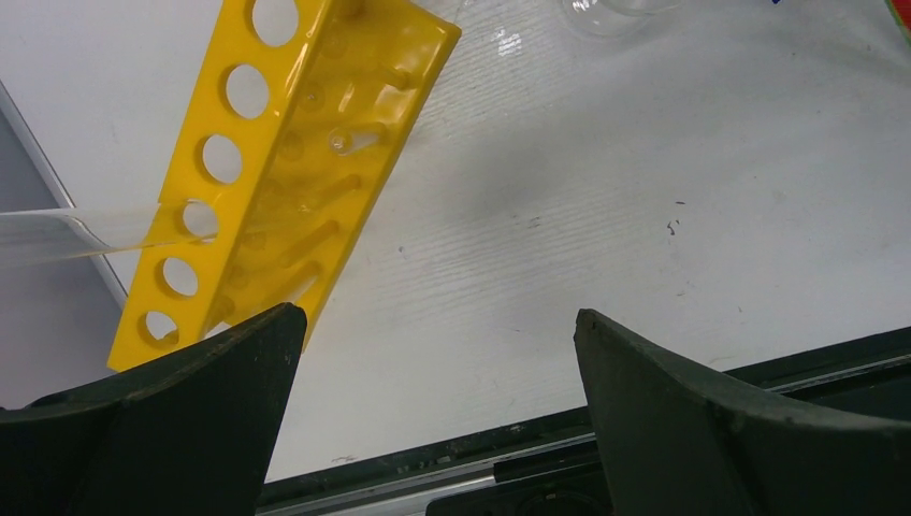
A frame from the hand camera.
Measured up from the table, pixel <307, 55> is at 3.6 inches.
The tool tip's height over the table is 5.9 inches.
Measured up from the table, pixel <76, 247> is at 5.3 inches.
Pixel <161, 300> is 3.6 inches above the table.
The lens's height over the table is 11.3 inches.
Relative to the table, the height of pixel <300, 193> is 0.8 inches.
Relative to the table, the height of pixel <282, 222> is 1.3 inches.
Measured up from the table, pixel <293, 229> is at 1.1 inches.
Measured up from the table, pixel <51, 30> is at 0.0 inches.
